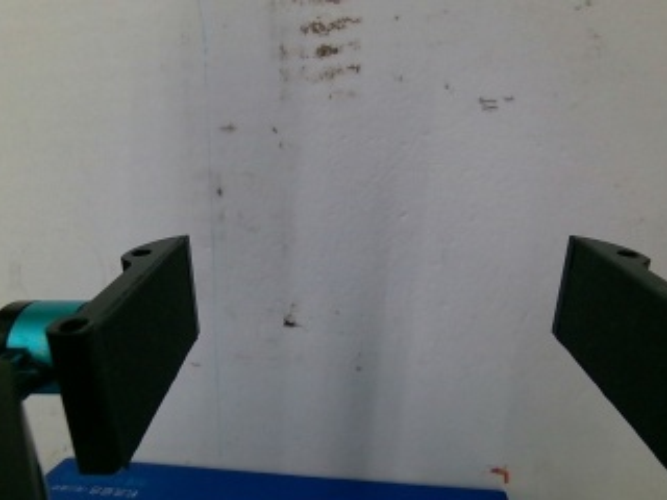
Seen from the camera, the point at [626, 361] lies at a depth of 8 centimeters.
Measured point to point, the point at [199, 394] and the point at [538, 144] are 21 centimeters apart.
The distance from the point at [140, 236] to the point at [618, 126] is 24 centimeters.
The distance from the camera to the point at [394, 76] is 21 centimeters.
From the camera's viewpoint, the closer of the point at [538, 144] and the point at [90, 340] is the point at [90, 340].
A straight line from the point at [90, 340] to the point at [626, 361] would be 9 centimeters long.
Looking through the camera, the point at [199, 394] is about 24 centimeters away.
